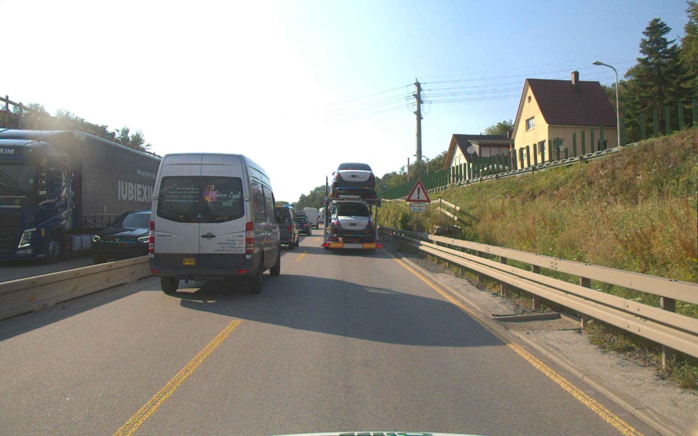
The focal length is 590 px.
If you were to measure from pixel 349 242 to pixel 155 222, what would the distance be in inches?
691

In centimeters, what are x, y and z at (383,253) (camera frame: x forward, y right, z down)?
(2463, 121, 157)

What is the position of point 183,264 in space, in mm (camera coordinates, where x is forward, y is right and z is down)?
(10140, -2960, 823)

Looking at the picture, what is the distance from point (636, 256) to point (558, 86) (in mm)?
52265

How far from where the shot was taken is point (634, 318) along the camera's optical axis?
598cm

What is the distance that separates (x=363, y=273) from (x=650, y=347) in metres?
10.3

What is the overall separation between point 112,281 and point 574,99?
5610cm

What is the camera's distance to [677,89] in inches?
2107

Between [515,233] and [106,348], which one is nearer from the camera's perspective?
[106,348]

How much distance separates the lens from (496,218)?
24344 millimetres

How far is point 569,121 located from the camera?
56.5m

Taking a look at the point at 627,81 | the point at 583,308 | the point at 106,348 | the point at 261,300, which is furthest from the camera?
the point at 627,81

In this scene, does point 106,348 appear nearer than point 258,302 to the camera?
Yes

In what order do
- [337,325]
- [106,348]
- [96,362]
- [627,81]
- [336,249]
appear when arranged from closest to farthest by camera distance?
[96,362] → [106,348] → [337,325] → [336,249] → [627,81]

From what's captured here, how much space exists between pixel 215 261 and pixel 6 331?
10.9ft

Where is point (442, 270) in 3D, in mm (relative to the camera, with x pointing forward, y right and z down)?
(16835, 2524, 1544)

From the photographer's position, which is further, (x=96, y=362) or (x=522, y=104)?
(x=522, y=104)

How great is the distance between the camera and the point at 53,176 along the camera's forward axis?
17.6m

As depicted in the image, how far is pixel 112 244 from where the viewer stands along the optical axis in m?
17.9

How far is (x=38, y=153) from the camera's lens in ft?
55.3

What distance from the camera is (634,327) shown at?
595 cm

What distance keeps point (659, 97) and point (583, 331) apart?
51.9m

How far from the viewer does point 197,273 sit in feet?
33.3
